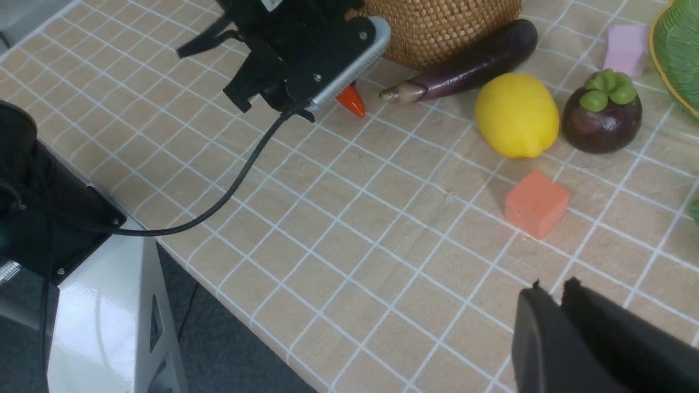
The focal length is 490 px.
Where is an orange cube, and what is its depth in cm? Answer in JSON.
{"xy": [537, 203], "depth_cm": 39.7}
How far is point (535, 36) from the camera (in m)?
0.506
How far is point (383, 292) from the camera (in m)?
0.425
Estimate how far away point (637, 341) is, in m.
0.085
